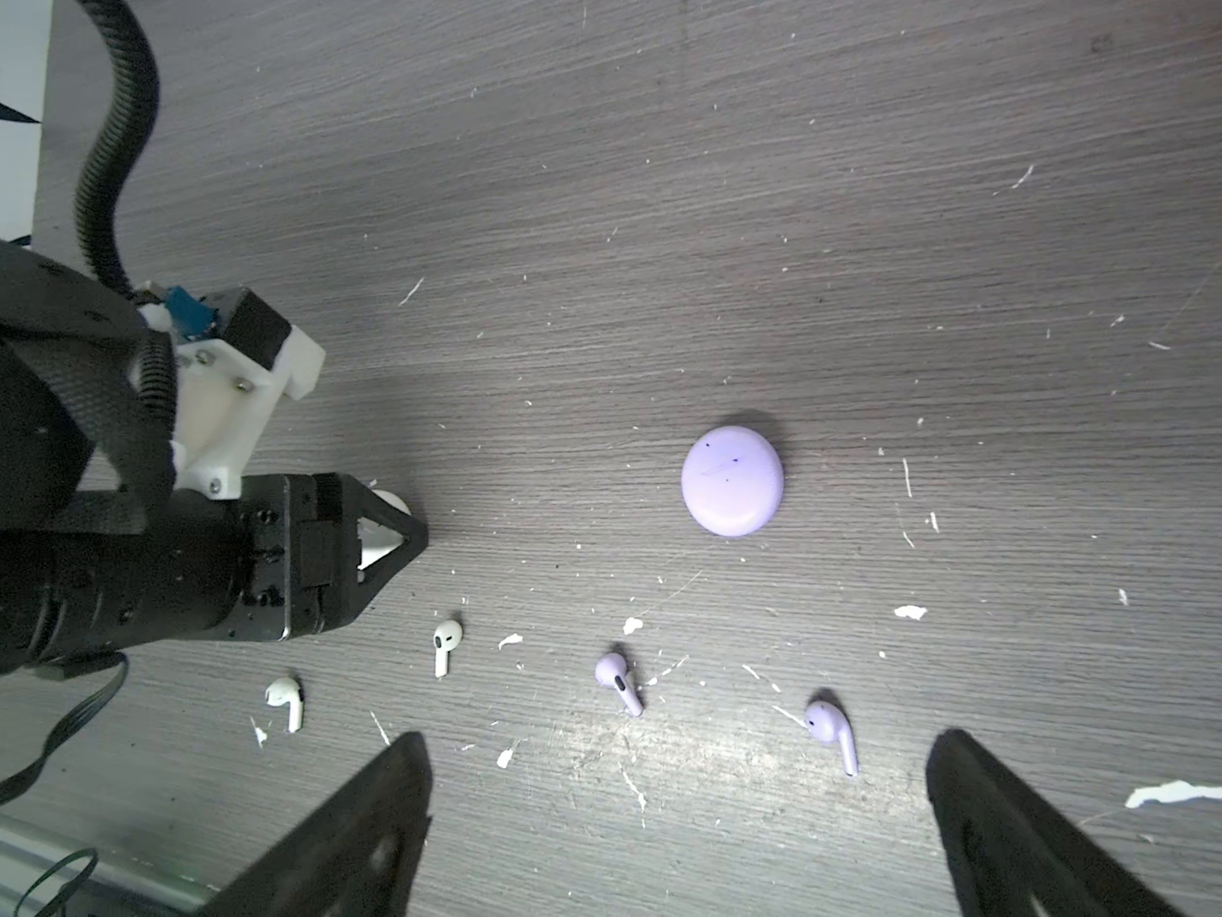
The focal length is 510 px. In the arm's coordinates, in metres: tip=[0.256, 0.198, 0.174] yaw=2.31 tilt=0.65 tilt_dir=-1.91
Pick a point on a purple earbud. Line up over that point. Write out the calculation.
Purple earbud: pixel (616, 678)
Spot straight below the gripper: (794, 607)
Offset right in the picture ≈ -0.086 m
Offset up in the picture ≈ -0.034 m
Picture right, in the arm's axes = (cos(yaw), sin(yaw)) = (cos(2.31), sin(2.31)) = (-0.674, 0.739)
Picture up, in the arm's axes = (-sin(yaw), cos(yaw)) = (-0.739, -0.674)
Move = offset right · picture right + offset up · picture up = -0.086 · (-0.674, 0.739) + (-0.034) · (-0.739, -0.674) = (0.083, -0.041) m
New position = tip + move = (0.256, 0.198) + (0.083, -0.041) = (0.339, 0.157) m
Length of the move = √(0.083² + (-0.041)²) = 0.093 m
Lined up already (within 0.02 m)? 0.093 ≥ 0.02, so no
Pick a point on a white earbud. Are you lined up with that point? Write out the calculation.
White earbud: pixel (447, 643)
Spot straight below the gripper: (794, 607)
Offset right in the picture ≈ -0.191 m
Offset up in the picture ≈ -0.024 m
Picture right, in the arm's axes = (cos(yaw), sin(yaw)) = (cos(2.31), sin(2.31)) = (-0.674, 0.739)
Picture up, in the arm's axes = (-sin(yaw), cos(yaw)) = (-0.739, -0.674)
Move = offset right · picture right + offset up · picture up = -0.191 · (-0.674, 0.739) + (-0.024) · (-0.739, -0.674) = (0.146, -0.125) m
New position = tip + move = (0.256, 0.198) + (0.146, -0.125) = (0.402, 0.073) m
Length of the move = √(0.146² + (-0.125)²) = 0.192 m
Lined up (within 0.02 m)? 0.192 ≥ 0.02, so no
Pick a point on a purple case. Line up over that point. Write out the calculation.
Purple case: pixel (733, 480)
Spot straight below the gripper: (794, 607)
Offset right in the picture ≈ -0.024 m
Offset up in the picture ≈ 0.057 m
Picture right, in the arm's axes = (cos(yaw), sin(yaw)) = (cos(2.31), sin(2.31)) = (-0.674, 0.739)
Picture up, in the arm's axes = (-sin(yaw), cos(yaw)) = (-0.739, -0.674)
Move = offset right · picture right + offset up · picture up = -0.024 · (-0.674, 0.739) + 0.057 · (-0.739, -0.674) = (-0.026, -0.056) m
New position = tip + move = (0.256, 0.198) + (-0.026, -0.056) = (0.230, 0.142) m
Length of the move = √((-0.026)² + (-0.056)²) = 0.062 m
Lined up already (within 0.02 m)? 0.062 ≥ 0.02, so no
